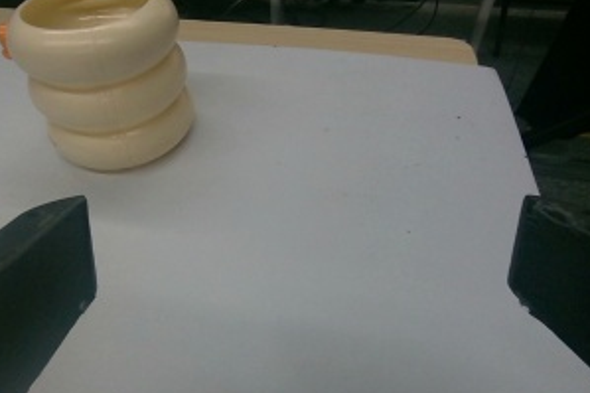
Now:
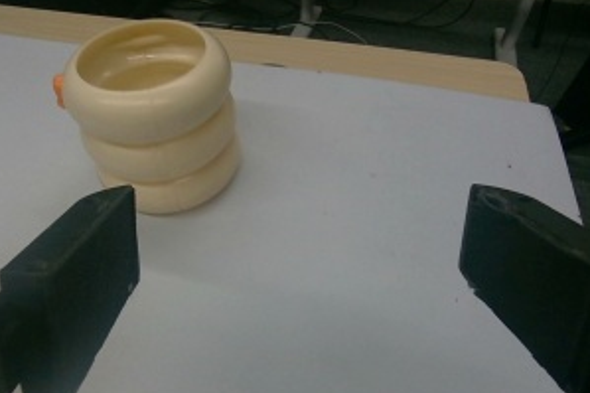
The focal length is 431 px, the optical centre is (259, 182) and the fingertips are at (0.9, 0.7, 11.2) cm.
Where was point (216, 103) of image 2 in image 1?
[163, 49]
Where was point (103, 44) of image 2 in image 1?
[54, 1]
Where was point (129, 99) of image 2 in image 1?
[72, 39]
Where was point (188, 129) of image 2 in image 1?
[135, 73]
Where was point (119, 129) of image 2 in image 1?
[63, 69]
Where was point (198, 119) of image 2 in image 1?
[145, 63]
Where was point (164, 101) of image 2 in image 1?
[108, 41]
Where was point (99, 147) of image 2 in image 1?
[46, 95]
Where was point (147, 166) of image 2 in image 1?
[94, 114]
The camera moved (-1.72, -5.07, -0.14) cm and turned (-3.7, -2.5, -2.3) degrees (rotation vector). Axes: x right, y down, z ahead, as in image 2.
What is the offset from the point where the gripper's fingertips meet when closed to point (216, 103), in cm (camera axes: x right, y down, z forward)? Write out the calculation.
Same point in image 1: (163, 49)
Lens distortion: small
Corrected for the turn = (163, 49) rotated by (3.7, 2.5, 2.3) degrees = (187, 16)
Parallax in y = 16 - 103 = -87 px
Pixels from centre = 16 - 182 = -166 px
Depth = (focal length × move down - pixels from centre × move ahead) / parallax = (431 × (-5.07) - (-166) × (-0.14)) / (-87) = (-2185.17 - 23.24) / (-87) = -2208.41 / (-87) = 25.4 cm
Right of the camera = (x - centre x) × depth / focal length = (216 - 259) × 25.4 / 431 = -2.5 cm
Down from the camera = (y - centre y) × depth / focal length = (103 - 182) × 25.4 / 431 = -4.7 cm
From the fingertips = (right, down, depth) - fingertips = (-2.5, -4.7, 25.4) - (0.9, 0.7, 11.2) = (-3.4, -5.4, 14.2) cm
Between the fingers? no
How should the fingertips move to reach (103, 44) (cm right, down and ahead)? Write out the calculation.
Same point in image 1: (54, 1)
Lens distortion: small
Corrected for the turn = (54, 1) rotated by (3.7, 2.5, 2.3) degrees = (79, -37)
Parallax in y = -37 - 44 = -81 px
Pixels from centre = -37 - 182 = -219 px
Depth = (focal length × move down - pixels from centre × move ahead) / parallax = (431 × (-5.07) - (-219) × (-0.14)) / (-81) = (-2185.17 - 30.66) / (-81) = -2215.83 / (-81) = 27.4 cm
Right of the camera ≈ -10.0 cm
Down from the camera ≈ -8.9 cm
From the fingertips = (right, down, depth) - fingertips = (-10.0, -8.9, 27.4) - (0.9, 0.7, 11.2) = (-10.9, -9.6, 16.2) cm
Between the fingers? no
